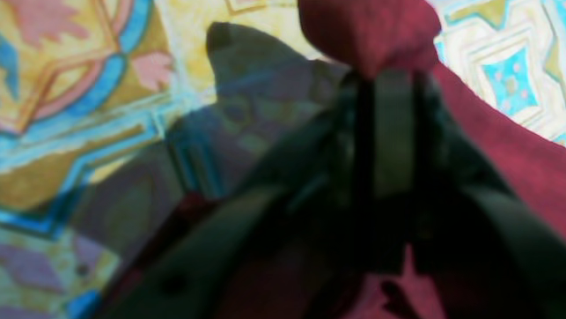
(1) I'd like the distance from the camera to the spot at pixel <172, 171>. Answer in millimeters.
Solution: 150
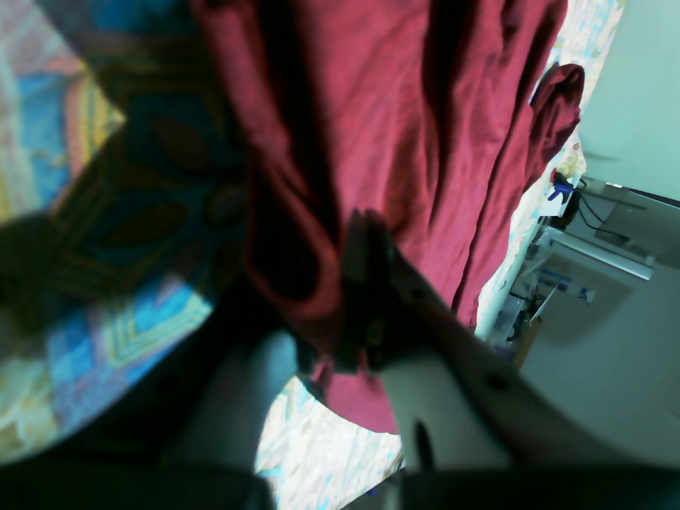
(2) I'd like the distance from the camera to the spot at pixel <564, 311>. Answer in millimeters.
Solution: 2036
